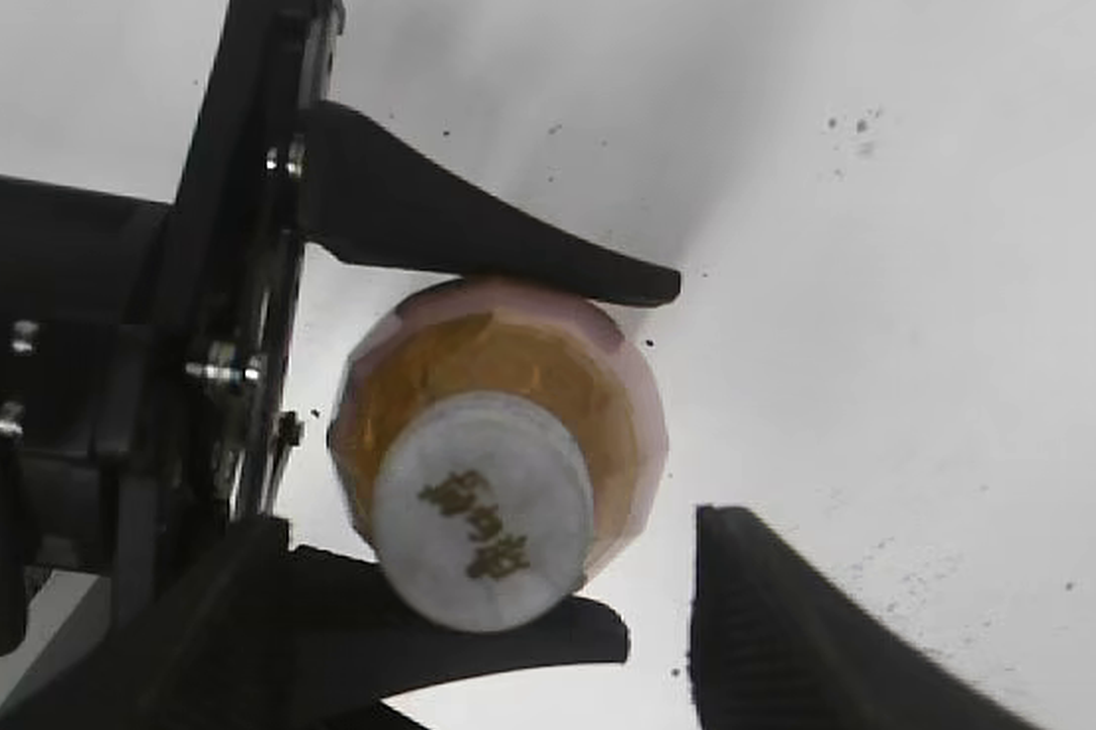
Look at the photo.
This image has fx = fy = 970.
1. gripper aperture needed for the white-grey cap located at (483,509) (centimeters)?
2.8 cm.
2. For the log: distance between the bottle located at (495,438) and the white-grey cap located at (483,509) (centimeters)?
0.9 cm.
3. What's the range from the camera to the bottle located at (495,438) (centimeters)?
12.3 cm.
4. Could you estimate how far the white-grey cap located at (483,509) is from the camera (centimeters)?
12.2 cm.
